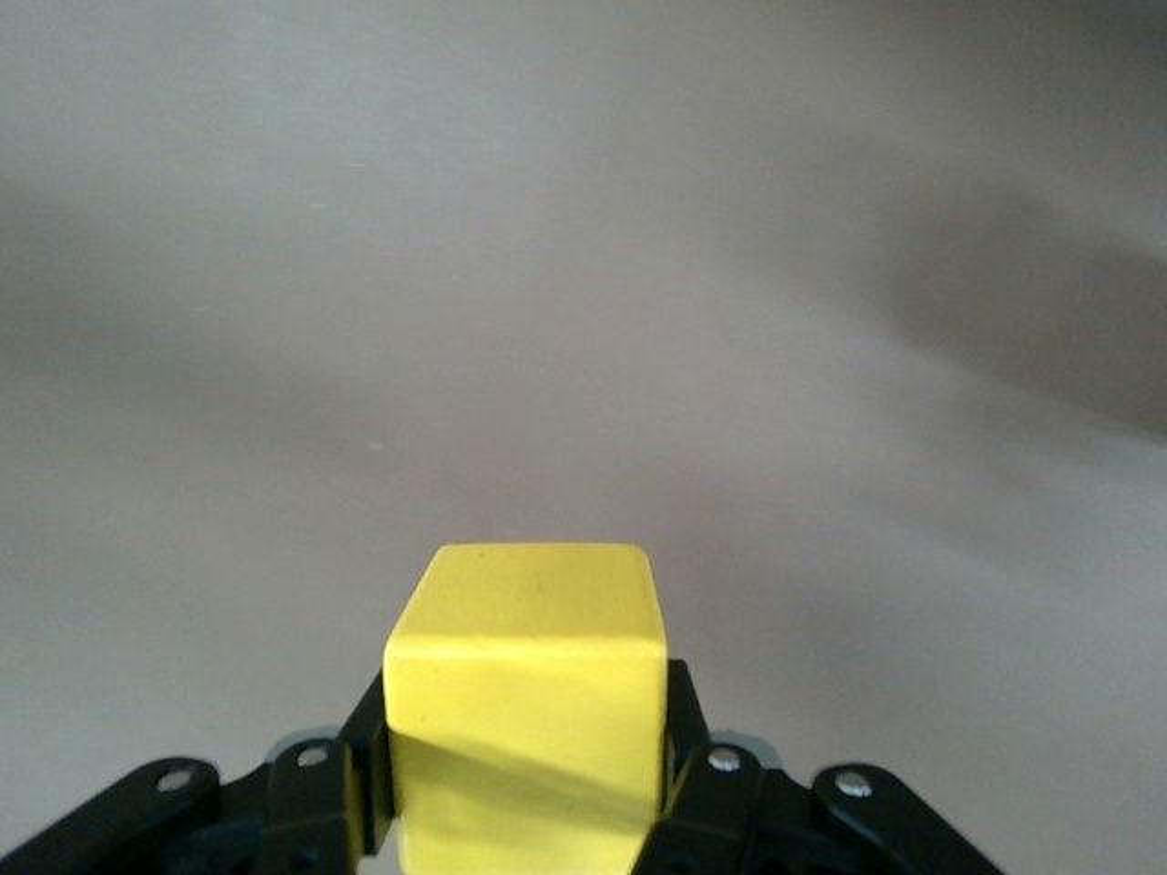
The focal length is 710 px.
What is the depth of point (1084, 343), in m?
0.408
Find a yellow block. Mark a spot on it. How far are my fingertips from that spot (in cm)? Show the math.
Where the fingertips would meet: pixel (541, 697), depth ~ 16.4 cm
Yellow block: pixel (529, 660), depth ~ 12.0 cm
Forward = object depth - fingertip depth = 12.0 - 16.4 = -4.4 cm
Right of the fingertips ~ 0.1 cm
Down from the fingertips ~ -2.2 cm
Total distance = sqrt(forward**2 + right**2 + down**2) = sqrt((-4.4)**2 + 0.1**2 + (-2.2)**2) = 4.9 cm
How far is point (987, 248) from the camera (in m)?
0.398
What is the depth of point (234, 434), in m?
0.440
